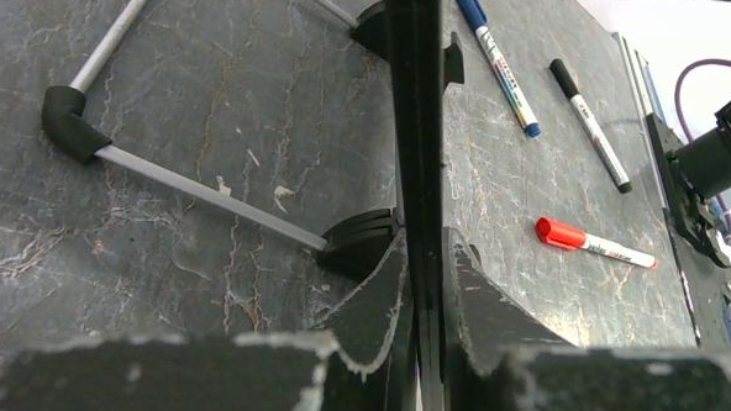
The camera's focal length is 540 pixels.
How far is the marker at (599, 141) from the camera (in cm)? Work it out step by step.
Real size: about 14.1 cm
Edges: (553, 60), (629, 192)
Size in pixels = sqrt((629 - 553)^2 + (192 - 60)^2) = 152 px
Distance = focal length * real size / size in pixels = 540 * 14.1 / 152 = 50.1 cm
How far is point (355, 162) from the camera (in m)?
0.25
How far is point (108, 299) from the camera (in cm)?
15.0
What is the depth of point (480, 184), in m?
0.32
